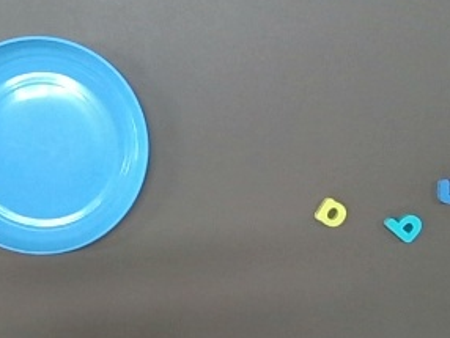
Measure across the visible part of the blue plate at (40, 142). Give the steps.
Physical size ≈ 19.7 cm
Edge pixels: (39, 36), (39, 253)
Size in pixels = 253 - 36 = 217 px
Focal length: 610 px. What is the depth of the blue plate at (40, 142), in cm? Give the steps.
Distance = focal length * physical size / size in pixels = 610 * 19.7 / 217 = 55.4 cm
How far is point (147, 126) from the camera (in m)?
0.573
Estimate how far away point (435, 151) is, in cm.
57.7
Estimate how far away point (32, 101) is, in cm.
56.4
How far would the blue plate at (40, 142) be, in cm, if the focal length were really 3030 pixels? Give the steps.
Distance = focal length * physical size / size in pixels = 3030 * 19.7 / 217 = 275.1 cm
